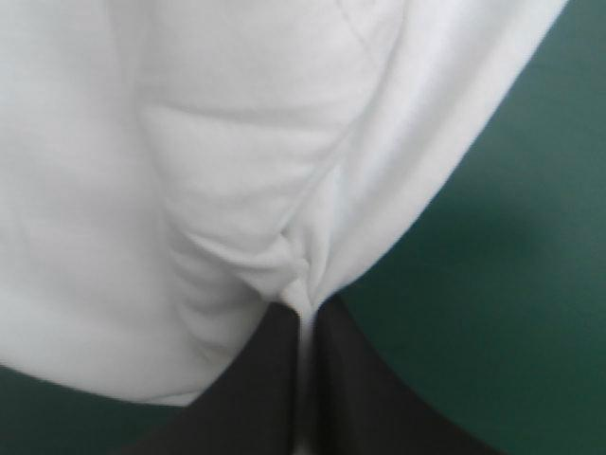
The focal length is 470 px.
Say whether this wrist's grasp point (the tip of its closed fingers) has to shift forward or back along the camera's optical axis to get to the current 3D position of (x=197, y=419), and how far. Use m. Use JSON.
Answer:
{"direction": "back", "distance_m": 0.055}

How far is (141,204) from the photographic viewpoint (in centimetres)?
12.2

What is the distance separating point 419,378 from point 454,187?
5.7 centimetres

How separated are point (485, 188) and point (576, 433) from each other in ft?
0.26

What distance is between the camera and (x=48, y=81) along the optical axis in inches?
4.44

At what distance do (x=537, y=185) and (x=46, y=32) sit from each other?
0.390 feet

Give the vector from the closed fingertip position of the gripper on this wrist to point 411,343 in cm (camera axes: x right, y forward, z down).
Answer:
(2.9, 0.8, 0.6)

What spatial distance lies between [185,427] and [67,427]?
0.11 m

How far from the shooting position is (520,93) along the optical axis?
10.5 centimetres

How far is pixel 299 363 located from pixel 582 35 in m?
0.09

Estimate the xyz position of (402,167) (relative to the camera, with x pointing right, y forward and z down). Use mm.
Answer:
(24, 112, -9)

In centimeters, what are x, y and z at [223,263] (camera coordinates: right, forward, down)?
(-2.0, 11.8, 1.5)

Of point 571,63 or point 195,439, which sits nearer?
point 195,439

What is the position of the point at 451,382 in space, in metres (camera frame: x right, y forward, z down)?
(0.042, 0.132, 0.050)

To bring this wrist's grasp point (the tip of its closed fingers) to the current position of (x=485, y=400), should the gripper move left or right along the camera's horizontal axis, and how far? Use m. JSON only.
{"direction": "right", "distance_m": 0.050}

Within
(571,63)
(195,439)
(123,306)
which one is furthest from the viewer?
(123,306)

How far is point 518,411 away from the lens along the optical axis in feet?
0.43

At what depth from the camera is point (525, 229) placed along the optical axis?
0.375 feet

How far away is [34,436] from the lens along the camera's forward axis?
0.509 feet

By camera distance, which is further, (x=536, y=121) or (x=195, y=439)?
(x=536, y=121)

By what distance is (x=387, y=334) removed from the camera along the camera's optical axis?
5.12 inches

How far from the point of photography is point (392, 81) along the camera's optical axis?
0.11 m

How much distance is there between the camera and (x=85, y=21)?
0.11 meters

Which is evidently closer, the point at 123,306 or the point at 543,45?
the point at 543,45

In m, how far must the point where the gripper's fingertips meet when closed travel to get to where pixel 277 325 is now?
0.02

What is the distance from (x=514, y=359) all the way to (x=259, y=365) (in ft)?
0.26

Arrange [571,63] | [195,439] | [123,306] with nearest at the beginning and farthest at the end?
1. [195,439]
2. [571,63]
3. [123,306]
